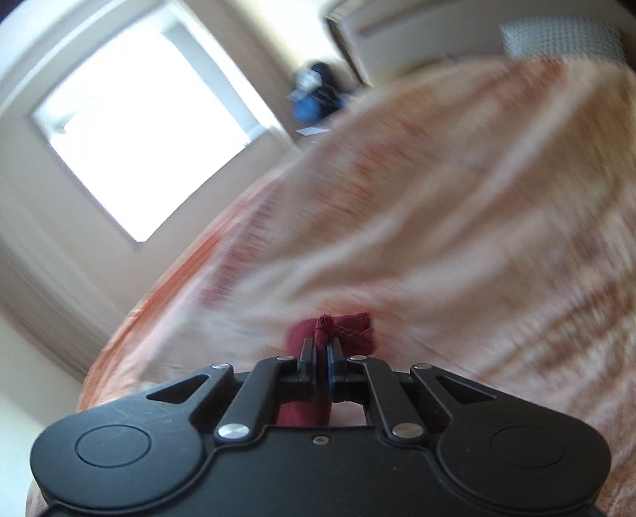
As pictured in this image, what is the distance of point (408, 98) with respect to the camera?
36.1cm

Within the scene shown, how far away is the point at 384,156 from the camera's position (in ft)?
1.16

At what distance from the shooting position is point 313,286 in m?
0.34

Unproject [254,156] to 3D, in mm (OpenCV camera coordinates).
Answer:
(-579, -1015, 2379)

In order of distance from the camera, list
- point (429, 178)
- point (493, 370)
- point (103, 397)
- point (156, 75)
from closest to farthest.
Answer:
point (493, 370) < point (429, 178) < point (103, 397) < point (156, 75)

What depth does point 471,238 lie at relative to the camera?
9.72 inches

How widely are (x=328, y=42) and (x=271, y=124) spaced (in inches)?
39.41

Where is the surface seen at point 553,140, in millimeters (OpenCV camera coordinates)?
(234, -135, 209)

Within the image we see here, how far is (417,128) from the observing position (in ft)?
1.10

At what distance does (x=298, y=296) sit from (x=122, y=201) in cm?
249.2

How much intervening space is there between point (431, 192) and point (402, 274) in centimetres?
9.9

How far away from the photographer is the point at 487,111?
276 millimetres

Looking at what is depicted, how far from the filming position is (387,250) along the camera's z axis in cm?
29.9

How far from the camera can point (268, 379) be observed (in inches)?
3.19

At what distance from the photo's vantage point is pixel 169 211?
2.19 metres

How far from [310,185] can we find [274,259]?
4.73 inches

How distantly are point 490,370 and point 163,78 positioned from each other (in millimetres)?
3202

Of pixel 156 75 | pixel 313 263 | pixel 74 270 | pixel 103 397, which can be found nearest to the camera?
pixel 313 263

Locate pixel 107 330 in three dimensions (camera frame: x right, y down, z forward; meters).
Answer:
(-1.815, 0.472, 2.004)

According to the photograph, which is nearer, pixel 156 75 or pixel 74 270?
pixel 74 270

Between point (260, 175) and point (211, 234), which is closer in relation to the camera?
point (211, 234)

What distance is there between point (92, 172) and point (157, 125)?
2.416ft

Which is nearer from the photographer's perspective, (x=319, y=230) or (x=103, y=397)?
(x=319, y=230)
